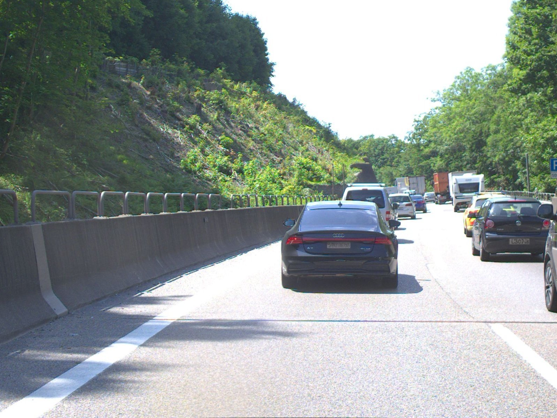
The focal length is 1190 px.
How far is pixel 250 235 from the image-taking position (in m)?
33.9

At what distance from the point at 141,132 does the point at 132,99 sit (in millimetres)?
5357

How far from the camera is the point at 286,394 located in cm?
915

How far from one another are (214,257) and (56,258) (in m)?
12.0

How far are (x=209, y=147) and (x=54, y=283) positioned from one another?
215 ft

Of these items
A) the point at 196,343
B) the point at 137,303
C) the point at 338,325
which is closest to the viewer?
the point at 196,343

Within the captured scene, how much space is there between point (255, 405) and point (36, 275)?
225 inches

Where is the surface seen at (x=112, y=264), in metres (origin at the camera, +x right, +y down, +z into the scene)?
(-2.47, 0.82, 17.76)

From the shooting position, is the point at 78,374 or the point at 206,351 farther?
the point at 206,351

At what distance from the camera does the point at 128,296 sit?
57.3ft

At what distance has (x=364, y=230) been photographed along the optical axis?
18.1 meters

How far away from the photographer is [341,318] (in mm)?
14687

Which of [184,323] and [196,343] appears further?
[184,323]

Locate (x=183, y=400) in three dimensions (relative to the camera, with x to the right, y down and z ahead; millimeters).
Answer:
(-704, 1407, 8843)

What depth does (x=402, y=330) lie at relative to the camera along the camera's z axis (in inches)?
529

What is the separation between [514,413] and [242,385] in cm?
228

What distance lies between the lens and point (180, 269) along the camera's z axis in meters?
22.6

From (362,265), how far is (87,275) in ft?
14.0

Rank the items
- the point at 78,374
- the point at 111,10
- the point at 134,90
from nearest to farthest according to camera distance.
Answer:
the point at 78,374, the point at 111,10, the point at 134,90

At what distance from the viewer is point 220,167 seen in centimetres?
7631

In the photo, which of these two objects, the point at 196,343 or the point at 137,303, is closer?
the point at 196,343

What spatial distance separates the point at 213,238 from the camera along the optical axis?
2777cm

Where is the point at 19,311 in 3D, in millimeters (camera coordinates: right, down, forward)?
(-2751, 1084, 12700)
